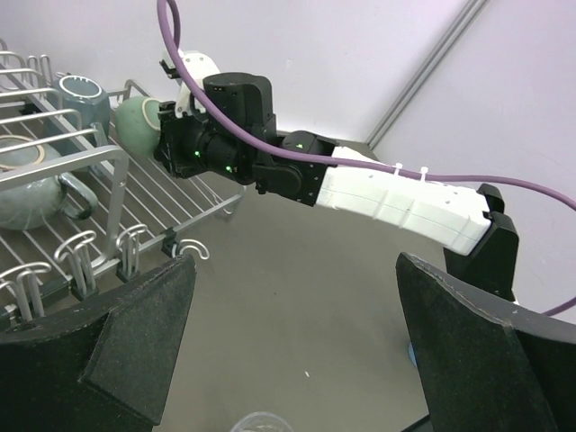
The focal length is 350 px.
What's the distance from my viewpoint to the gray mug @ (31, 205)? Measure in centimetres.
37.8 cm
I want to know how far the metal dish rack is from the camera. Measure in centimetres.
55.4 cm
